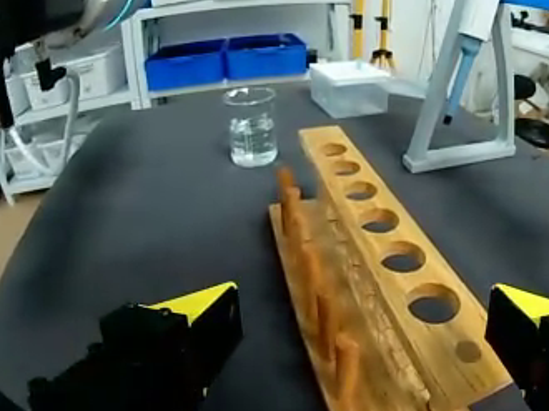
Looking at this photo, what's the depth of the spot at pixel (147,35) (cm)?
The range from the camera to the spot at pixel (147,35) is 181.1 cm.
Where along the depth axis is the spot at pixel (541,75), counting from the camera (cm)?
Relative to the camera, the spot at pixel (541,75) sits at a depth of 230.5 cm.
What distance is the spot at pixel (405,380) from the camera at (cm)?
From where the picture was taken, the spot at pixel (405,380) is about 16.8 cm away.
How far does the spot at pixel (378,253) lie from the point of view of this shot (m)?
Along the camera's viewing axis, the spot at pixel (378,253) is 0.157 m out.
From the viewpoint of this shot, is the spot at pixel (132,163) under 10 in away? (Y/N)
N.
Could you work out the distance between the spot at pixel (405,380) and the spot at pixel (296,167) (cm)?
As the crow flies, the spot at pixel (405,380) to the spot at pixel (296,167) is 29.1 cm.
